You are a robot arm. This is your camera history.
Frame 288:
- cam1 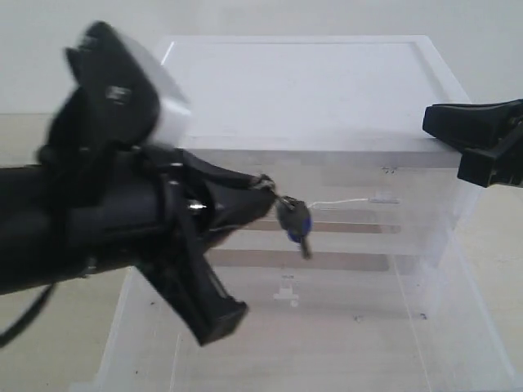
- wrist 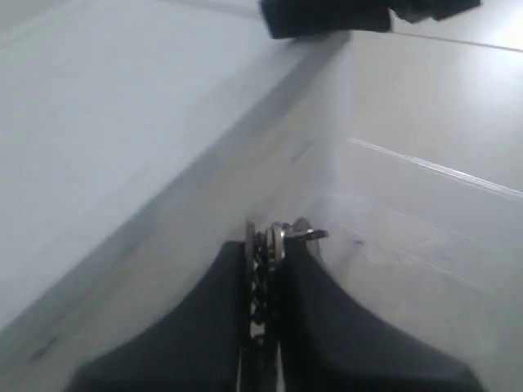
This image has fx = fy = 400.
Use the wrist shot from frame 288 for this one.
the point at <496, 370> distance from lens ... 32.4 cm.
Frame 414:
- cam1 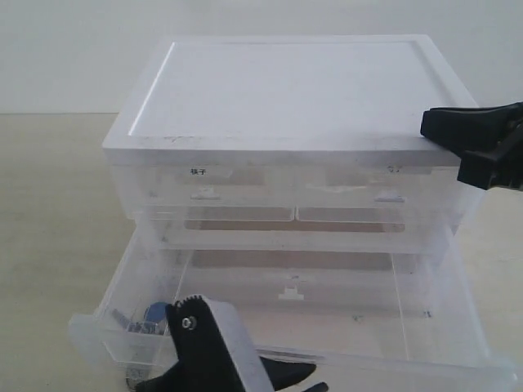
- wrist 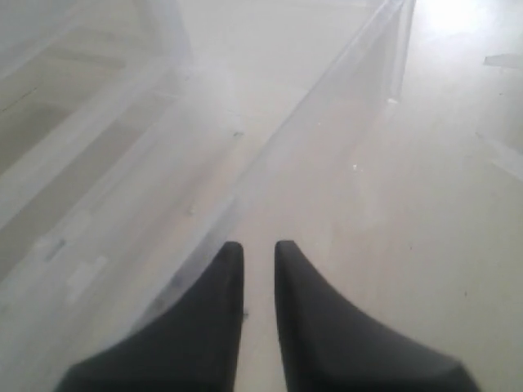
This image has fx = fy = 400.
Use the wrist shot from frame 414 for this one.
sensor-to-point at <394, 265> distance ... 23.7 cm.
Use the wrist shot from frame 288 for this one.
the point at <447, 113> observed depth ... 55.0 cm.
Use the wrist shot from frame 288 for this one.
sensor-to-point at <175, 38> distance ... 30.1 cm.
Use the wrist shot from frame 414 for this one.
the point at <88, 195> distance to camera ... 32.7 cm.
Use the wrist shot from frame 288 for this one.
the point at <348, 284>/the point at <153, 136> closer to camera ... The point at <153, 136>.
